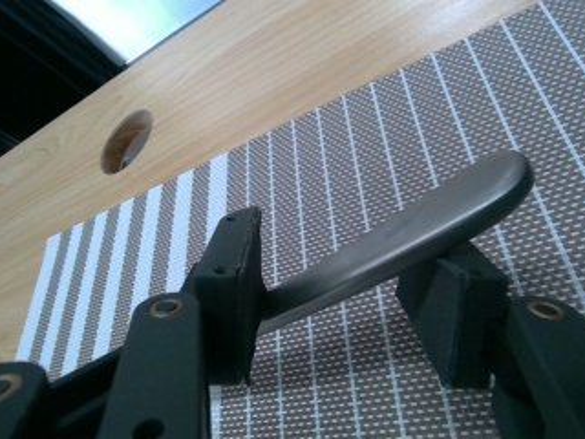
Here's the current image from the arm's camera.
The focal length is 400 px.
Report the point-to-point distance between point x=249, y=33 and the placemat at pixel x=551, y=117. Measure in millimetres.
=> 168 millimeters
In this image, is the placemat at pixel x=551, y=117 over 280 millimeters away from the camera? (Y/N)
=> N
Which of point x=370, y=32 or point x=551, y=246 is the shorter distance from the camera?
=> Point x=551, y=246
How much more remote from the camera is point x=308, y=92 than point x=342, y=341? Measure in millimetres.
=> 57 millimeters
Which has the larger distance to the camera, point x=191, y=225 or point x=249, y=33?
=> Point x=249, y=33
